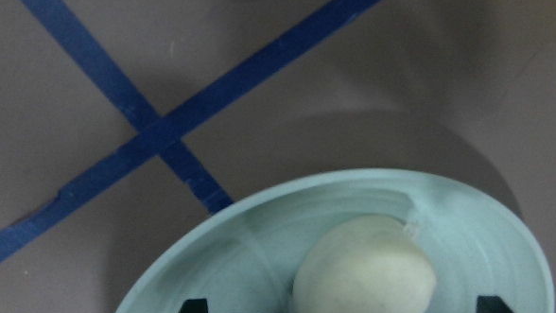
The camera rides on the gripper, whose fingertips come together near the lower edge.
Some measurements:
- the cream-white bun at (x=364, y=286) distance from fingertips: 0.014 m.
